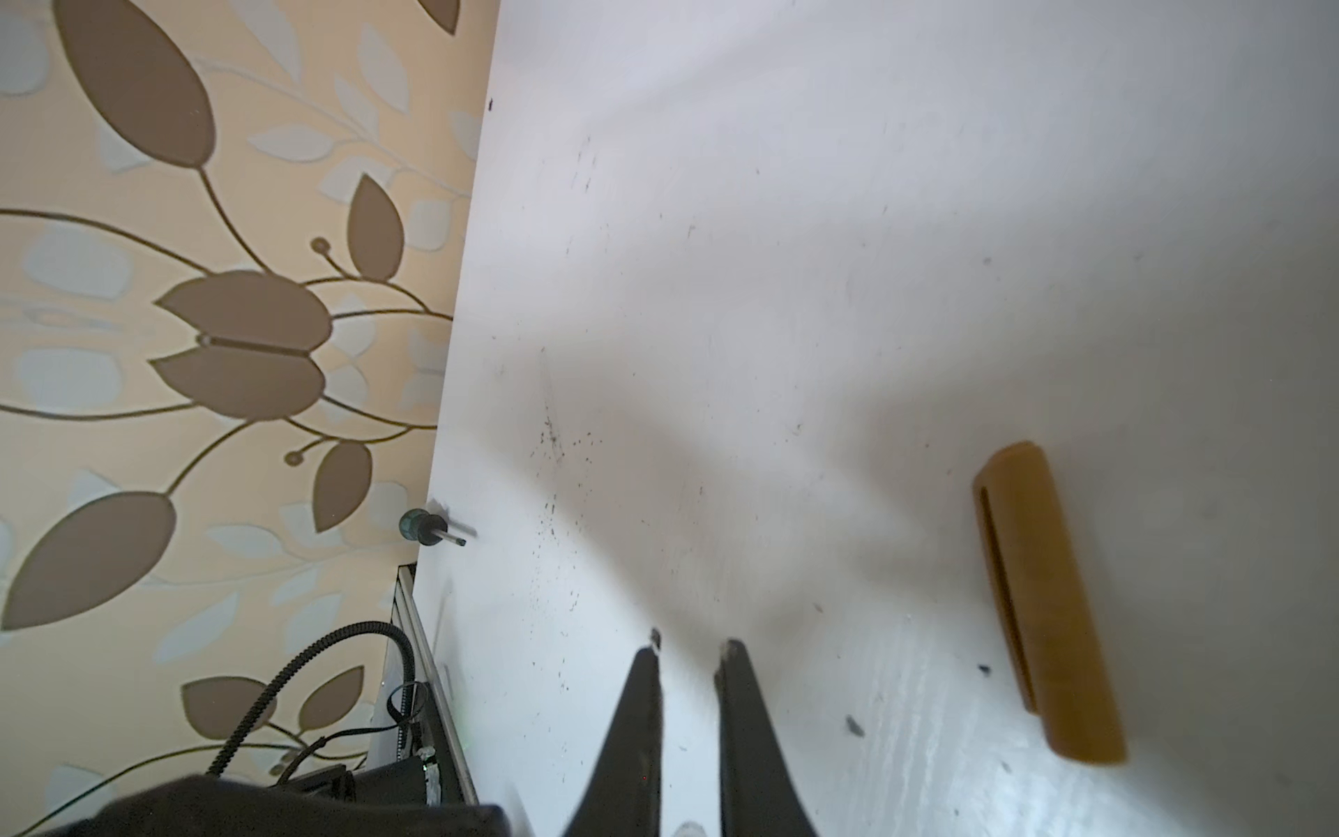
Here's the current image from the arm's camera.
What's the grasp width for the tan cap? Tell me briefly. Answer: Probably around 1.9 cm.
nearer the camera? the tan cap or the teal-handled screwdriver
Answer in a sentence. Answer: The tan cap sits closer.
